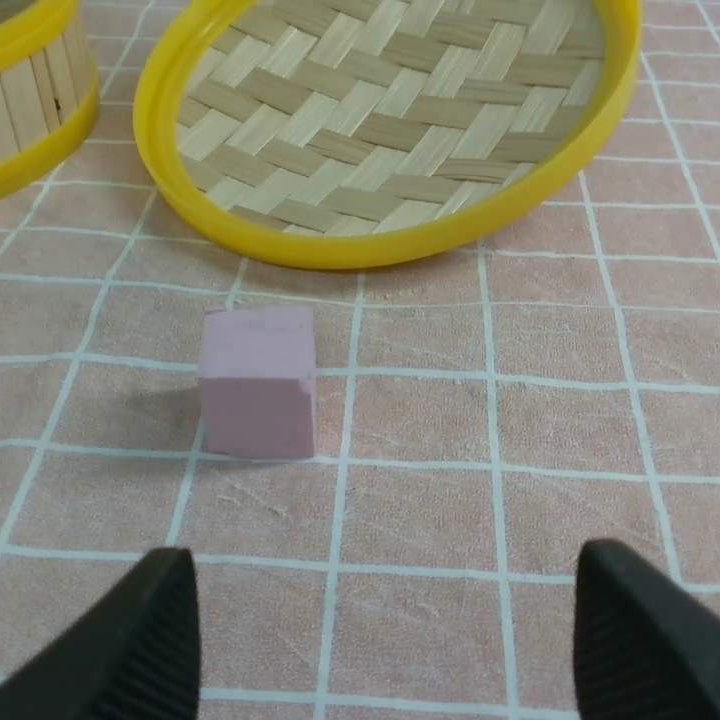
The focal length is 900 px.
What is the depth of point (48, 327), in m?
0.33
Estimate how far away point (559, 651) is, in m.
0.24
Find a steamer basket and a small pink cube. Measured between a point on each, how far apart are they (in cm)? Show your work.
Steamer basket: pixel (362, 128), depth ≈ 41.4 cm
Small pink cube: pixel (255, 341), depth ≈ 27.6 cm
Offset in the image plane ≈ 10.8 cm
Depth offset = 41.4 - 27.6 = 13.8 cm
Distance = √(offset in the image plane² + depth offset²) = √(10.8² + 13.8²) = 17.5 cm
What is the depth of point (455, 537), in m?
0.27
